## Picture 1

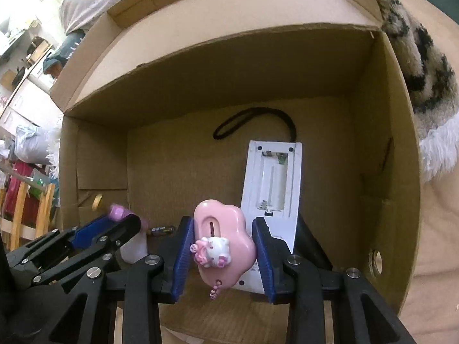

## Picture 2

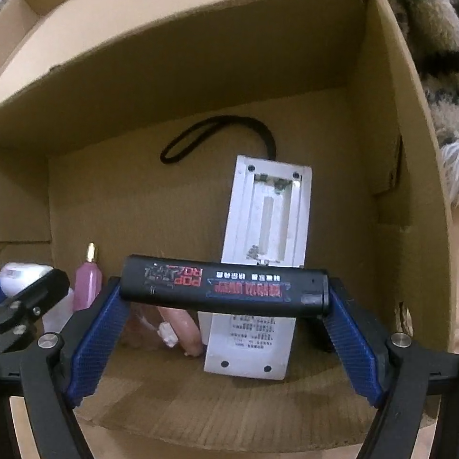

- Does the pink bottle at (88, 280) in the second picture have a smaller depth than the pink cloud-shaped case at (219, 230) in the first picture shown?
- No
